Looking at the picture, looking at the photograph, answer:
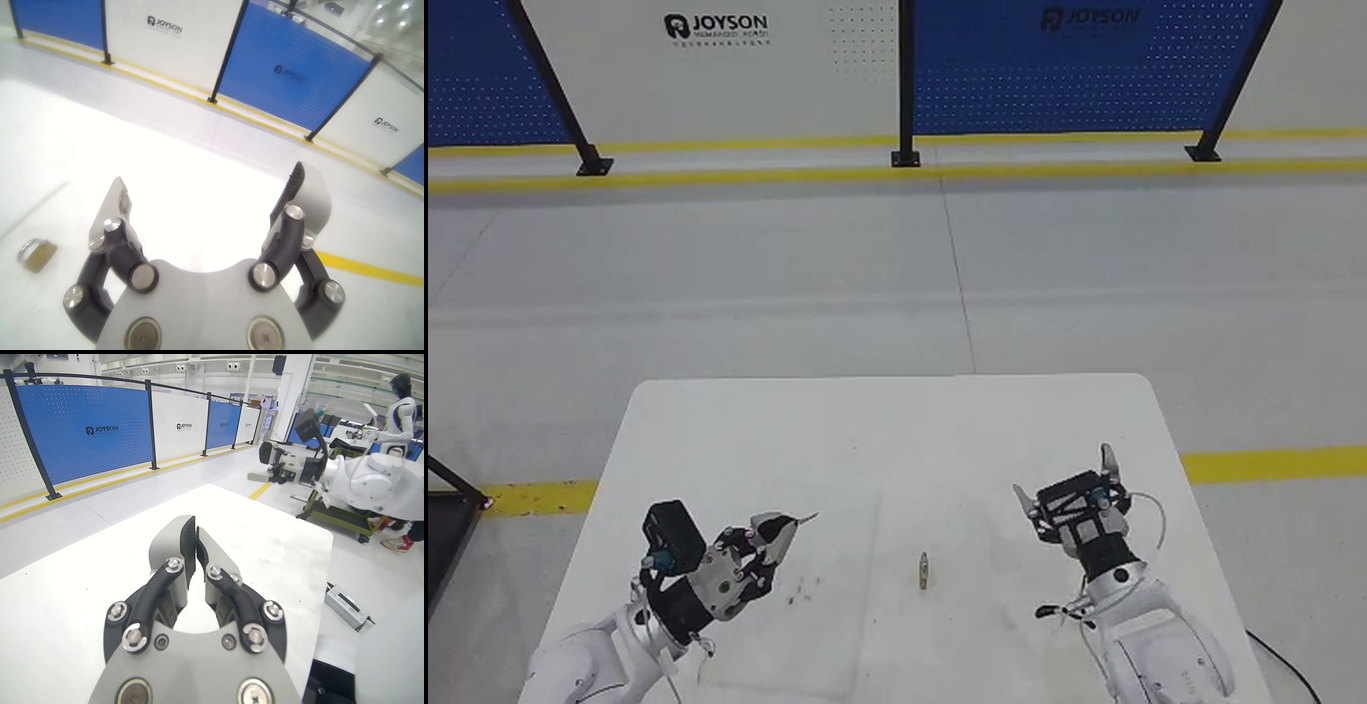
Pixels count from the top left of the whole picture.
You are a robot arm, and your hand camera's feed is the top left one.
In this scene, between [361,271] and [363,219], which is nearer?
[361,271]

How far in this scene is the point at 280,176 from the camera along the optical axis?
1.485 m

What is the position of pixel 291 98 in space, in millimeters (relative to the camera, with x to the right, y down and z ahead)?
(998, -840, 1897)

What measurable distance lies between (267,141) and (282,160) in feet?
0.953

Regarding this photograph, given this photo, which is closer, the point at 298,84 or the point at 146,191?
the point at 146,191

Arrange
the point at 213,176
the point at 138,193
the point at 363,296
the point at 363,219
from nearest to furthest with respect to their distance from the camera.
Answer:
the point at 138,193 < the point at 213,176 < the point at 363,296 < the point at 363,219

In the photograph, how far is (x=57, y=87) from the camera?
4.689 feet

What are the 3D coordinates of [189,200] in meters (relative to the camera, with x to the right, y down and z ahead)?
(-0.046, 0.074, 0.367)

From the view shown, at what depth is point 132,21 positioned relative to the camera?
5.317 feet

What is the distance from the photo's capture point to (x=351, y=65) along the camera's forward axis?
1.559 metres

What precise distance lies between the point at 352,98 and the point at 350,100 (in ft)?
0.095

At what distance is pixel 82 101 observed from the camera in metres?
1.390

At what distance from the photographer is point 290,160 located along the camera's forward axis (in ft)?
5.566

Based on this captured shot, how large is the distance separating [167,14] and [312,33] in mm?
1473

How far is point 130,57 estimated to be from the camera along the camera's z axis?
74.32 inches

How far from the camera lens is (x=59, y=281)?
0.212 metres

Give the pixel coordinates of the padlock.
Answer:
[36, 255]

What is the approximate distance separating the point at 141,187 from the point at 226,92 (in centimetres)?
194.1
